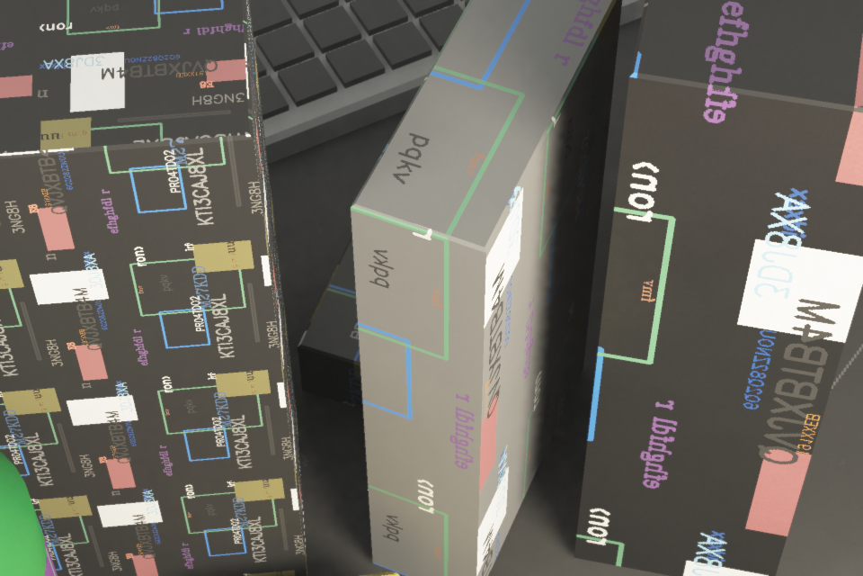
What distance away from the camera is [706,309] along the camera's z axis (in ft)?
1.551

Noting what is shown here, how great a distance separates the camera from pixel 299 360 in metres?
0.610

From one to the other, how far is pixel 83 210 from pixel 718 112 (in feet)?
0.468

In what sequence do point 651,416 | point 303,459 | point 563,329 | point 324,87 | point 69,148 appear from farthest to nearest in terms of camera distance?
point 324,87
point 303,459
point 563,329
point 651,416
point 69,148

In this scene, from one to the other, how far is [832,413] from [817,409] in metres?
0.126

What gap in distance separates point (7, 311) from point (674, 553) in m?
0.221

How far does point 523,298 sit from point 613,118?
8.35 inches

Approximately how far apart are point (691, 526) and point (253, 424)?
5.38 inches

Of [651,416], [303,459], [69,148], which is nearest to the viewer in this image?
[69,148]

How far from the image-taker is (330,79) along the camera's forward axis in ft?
2.241

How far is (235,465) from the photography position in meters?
0.524

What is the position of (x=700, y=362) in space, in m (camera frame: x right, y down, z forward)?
(0.069, 0.019, 0.491)

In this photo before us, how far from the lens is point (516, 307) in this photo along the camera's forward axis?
491 millimetres

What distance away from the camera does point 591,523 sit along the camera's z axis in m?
0.569

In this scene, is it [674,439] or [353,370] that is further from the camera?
[353,370]

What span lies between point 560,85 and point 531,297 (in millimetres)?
65

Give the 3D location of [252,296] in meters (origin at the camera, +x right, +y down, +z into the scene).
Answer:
(-0.043, 0.002, 0.462)

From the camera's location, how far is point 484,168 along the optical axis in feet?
1.482

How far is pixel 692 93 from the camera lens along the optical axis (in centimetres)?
41.2

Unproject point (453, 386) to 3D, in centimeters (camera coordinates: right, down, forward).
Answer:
(0.6, 2.5, 48.9)

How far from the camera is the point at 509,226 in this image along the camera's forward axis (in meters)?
0.452

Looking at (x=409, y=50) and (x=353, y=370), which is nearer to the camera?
(x=353, y=370)

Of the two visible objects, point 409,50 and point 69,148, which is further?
point 409,50
